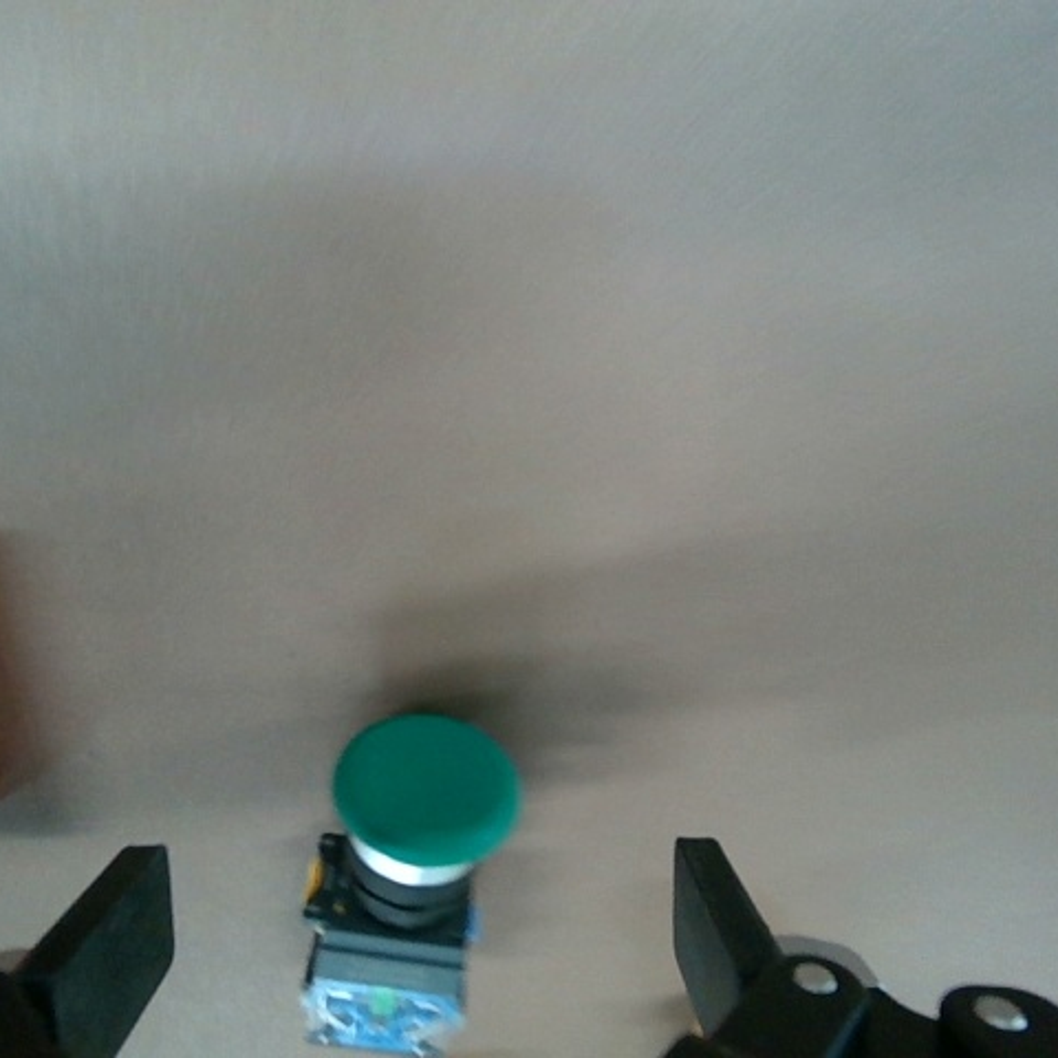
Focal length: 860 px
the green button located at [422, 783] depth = 0.17 m
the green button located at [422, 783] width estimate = 0.04 m
